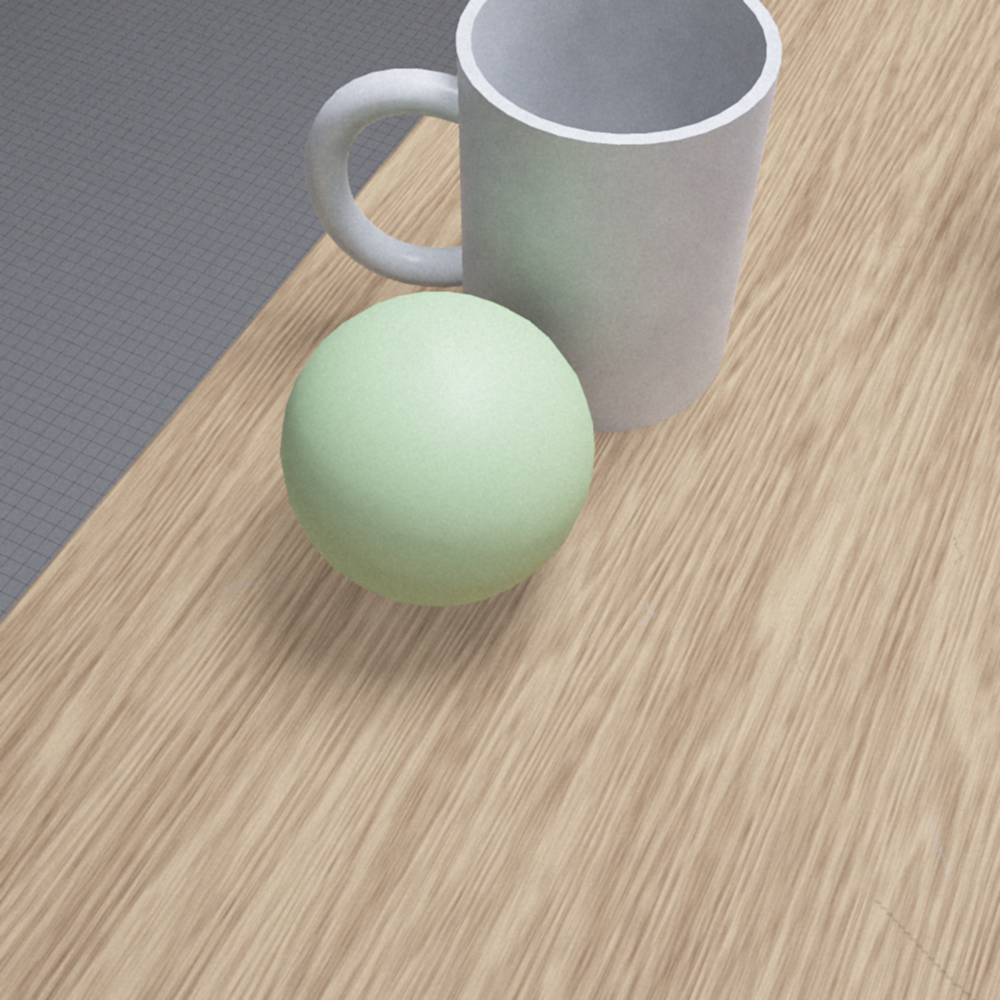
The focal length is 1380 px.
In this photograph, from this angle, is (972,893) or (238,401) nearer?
(972,893)

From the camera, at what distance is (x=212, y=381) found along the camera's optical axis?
35.4 centimetres

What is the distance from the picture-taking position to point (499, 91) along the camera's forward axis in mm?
326

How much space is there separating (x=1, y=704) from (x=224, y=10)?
70.37 inches

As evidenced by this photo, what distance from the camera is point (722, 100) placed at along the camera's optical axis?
0.324 m

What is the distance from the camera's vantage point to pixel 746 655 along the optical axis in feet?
1.004

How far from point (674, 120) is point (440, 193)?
8.2cm

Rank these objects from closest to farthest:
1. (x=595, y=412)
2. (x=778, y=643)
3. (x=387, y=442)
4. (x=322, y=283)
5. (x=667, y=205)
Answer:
(x=387, y=442), (x=667, y=205), (x=778, y=643), (x=595, y=412), (x=322, y=283)

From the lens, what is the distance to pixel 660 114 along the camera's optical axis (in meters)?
0.342

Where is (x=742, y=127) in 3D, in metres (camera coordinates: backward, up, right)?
(-0.281, 0.076, 0.049)

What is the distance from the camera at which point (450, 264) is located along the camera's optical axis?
0.343 m

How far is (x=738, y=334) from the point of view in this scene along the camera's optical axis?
1.195ft

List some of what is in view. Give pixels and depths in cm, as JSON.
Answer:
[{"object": "ball", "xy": [437, 449], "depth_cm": 26.4}]

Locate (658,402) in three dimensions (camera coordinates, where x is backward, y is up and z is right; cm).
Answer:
(-33.9, 2.4, 3.9)

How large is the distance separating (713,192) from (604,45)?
0.063 metres

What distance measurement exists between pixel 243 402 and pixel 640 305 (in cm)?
10.6

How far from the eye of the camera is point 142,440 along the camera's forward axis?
4.765 feet
